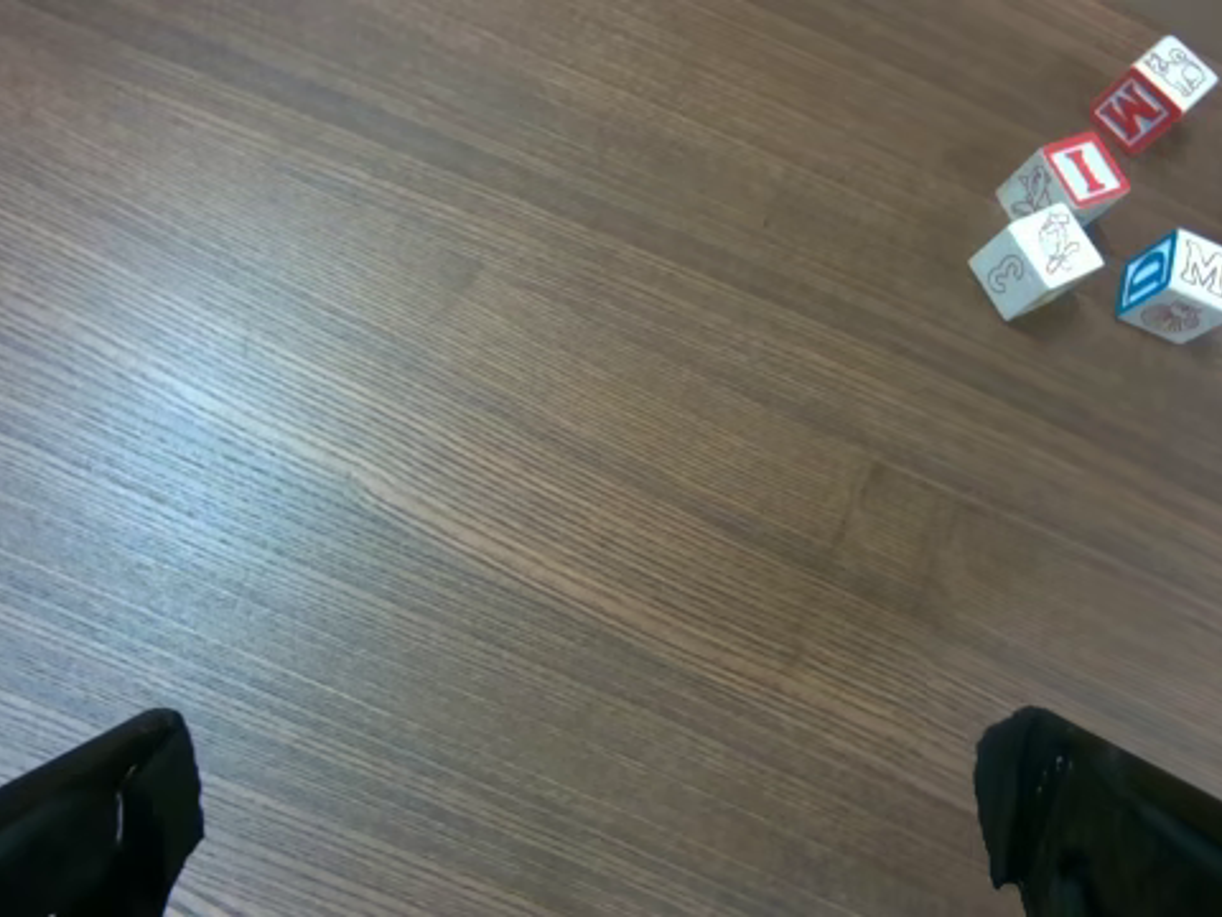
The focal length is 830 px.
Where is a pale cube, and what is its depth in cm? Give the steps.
Pixel: (1039, 255)
Edge pixels: (1010, 223), (1057, 296)
Span in pixels = sqrt((1057 - 1010)^2 + (296 - 223)^2) = 87 px
True span ≈ 3.3 cm
Distance from the camera = focal length * true span / span in pixels = 830 * 3.3 / 87 = 31.5 cm
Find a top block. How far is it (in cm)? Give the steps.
Pixel: (1169, 80)
Edge pixels: (1127, 71), (1178, 121)
Span in pixels = sqrt((1178 - 1127)^2 + (121 - 71)^2) = 71 px
True span ≈ 3.0 cm
Distance from the camera = focal length * true span / span in pixels = 830 * 3.0 / 71 = 35.1 cm
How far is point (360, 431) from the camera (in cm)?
28.0
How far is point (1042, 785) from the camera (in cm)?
8.8
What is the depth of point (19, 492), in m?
0.257
